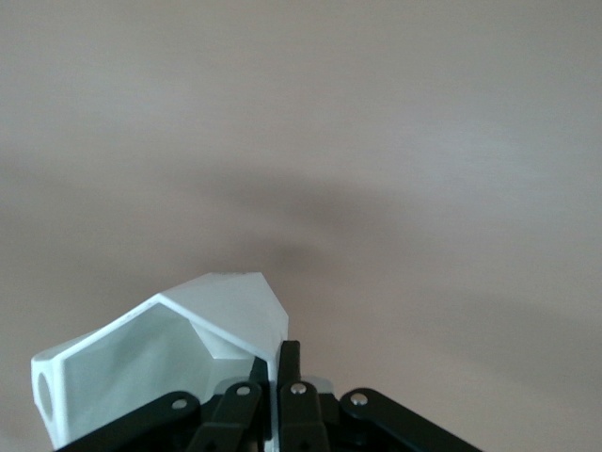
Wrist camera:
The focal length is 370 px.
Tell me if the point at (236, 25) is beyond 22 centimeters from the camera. yep
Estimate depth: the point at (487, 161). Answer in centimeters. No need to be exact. 34 centimeters
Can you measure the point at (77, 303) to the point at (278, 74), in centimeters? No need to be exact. 41 centimeters
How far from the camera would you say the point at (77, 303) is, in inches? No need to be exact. 20 inches
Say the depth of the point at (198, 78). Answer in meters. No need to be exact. 0.41 meters
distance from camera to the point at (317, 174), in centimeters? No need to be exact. 39 centimeters
